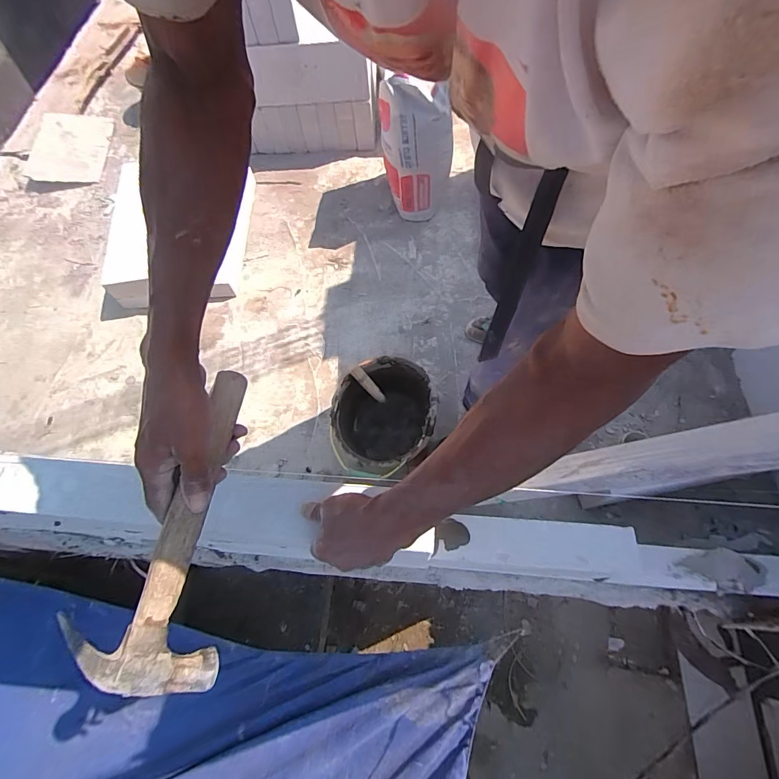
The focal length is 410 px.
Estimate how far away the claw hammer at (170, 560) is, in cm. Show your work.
Edges: (219, 372), (188, 694)
Physical size across the view ~ 30.2 cm
Size in the image = sqrt((219 - 188)**2 + (694 - 372)**2) = 323 px
Distance = focal length * physical size / size in the image = 410 * 30.2 / 323 = 38.3 cm
